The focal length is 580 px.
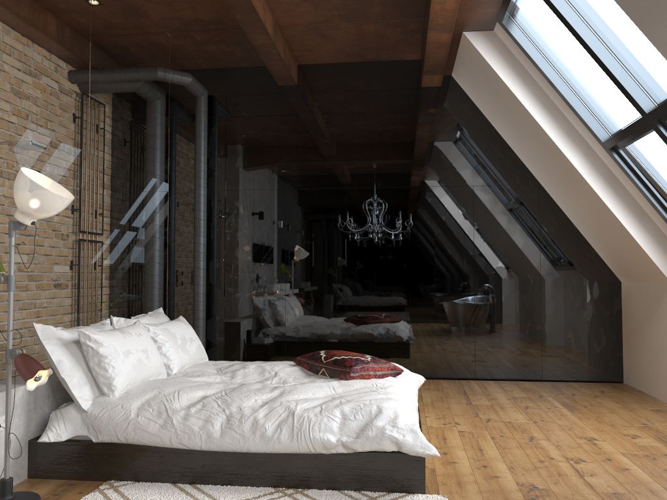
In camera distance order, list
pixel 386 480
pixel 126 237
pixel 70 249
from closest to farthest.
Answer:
pixel 386 480, pixel 70 249, pixel 126 237

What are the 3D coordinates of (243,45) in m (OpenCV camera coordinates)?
(-0.90, -2.04, 5.77)

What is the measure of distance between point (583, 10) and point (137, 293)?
3921 millimetres

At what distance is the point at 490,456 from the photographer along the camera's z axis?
11.2 ft

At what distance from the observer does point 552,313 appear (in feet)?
19.3

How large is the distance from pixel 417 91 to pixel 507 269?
210cm

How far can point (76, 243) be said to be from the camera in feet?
12.8

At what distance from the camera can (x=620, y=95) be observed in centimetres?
404

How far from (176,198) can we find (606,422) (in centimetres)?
468

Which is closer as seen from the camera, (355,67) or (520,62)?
(520,62)

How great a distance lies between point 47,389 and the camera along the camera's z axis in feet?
10.6

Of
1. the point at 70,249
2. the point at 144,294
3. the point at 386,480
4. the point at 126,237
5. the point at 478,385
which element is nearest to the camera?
the point at 386,480

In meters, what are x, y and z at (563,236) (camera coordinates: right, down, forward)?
(2.35, -0.14, 5.89)

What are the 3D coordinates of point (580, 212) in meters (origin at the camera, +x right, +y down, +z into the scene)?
(2.34, -0.36, 5.49)

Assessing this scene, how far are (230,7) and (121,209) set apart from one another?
5.86 ft

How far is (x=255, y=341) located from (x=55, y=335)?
10.3 feet

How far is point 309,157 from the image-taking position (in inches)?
245

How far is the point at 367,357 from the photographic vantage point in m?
3.89

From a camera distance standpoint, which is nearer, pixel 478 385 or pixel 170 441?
pixel 170 441

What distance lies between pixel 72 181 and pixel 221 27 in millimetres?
2294

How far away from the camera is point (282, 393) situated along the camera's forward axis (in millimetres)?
3279

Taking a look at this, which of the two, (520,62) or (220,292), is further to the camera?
(220,292)

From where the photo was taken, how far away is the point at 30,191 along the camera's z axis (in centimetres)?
259
